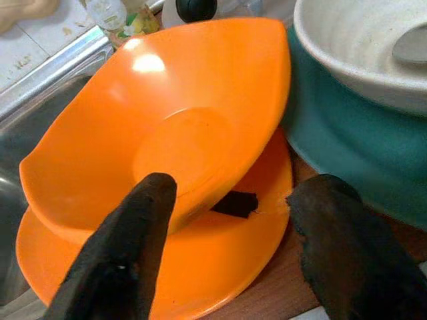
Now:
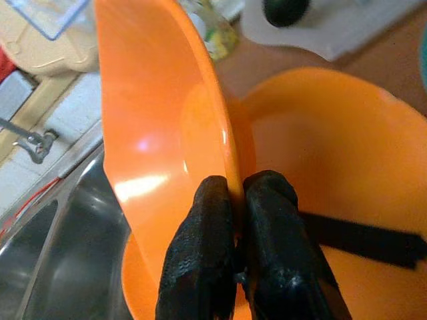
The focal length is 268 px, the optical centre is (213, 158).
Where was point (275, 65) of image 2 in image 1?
hidden
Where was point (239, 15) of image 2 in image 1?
[162, 7]
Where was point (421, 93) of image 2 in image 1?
hidden
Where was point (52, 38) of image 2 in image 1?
out of view
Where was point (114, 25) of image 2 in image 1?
out of view
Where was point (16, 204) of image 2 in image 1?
out of view
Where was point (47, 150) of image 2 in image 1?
out of view
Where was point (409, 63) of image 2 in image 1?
hidden
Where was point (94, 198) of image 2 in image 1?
out of view
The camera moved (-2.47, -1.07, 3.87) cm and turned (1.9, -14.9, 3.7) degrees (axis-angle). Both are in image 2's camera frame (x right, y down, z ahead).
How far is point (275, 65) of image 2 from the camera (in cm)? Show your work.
Same point in image 1: hidden, so can't triangulate
Depth by eye ≈ 30.0 cm
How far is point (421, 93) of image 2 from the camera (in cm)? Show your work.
Same point in image 1: hidden, so can't triangulate
Depth by eye ≈ 16.2 cm
